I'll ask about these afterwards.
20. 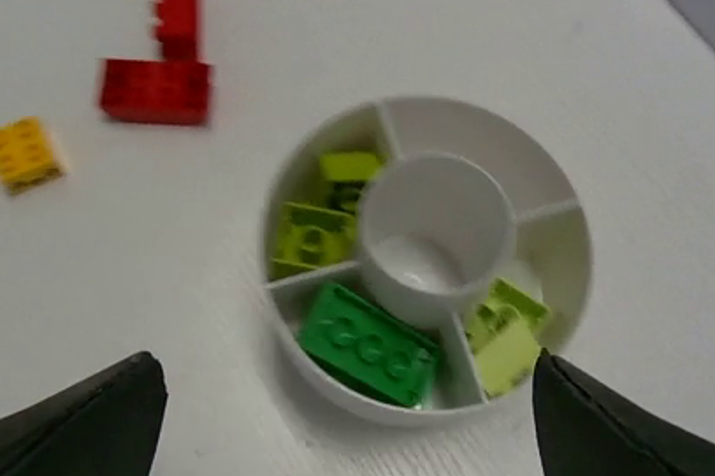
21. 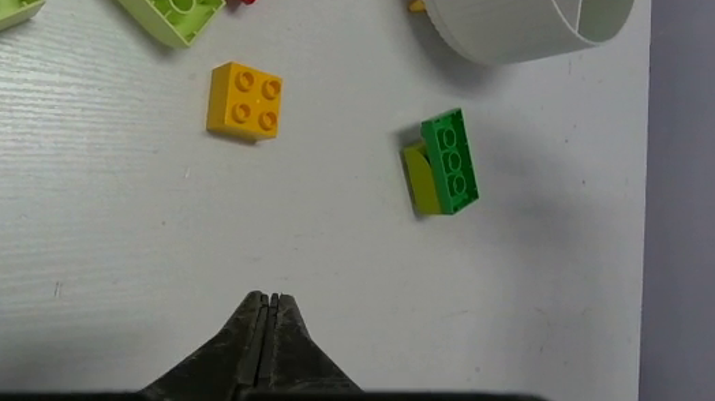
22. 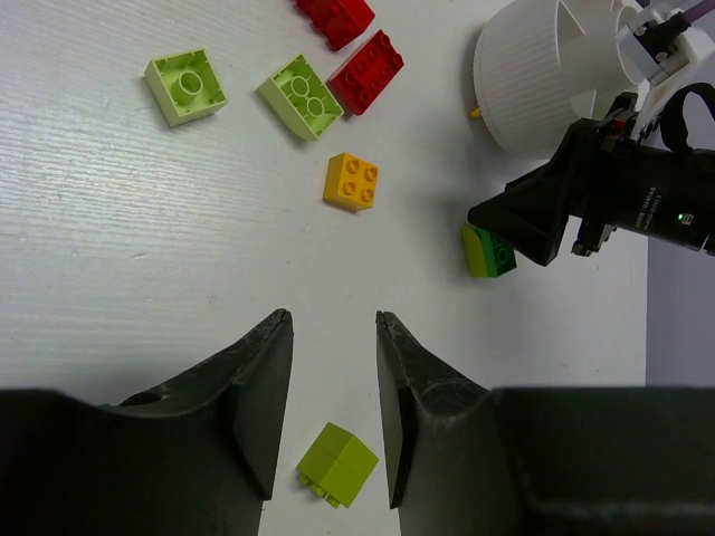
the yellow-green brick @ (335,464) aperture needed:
4.4 centimeters
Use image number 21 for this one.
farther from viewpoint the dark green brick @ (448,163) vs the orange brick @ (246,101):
the dark green brick
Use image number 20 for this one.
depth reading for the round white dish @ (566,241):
31.7 centimeters
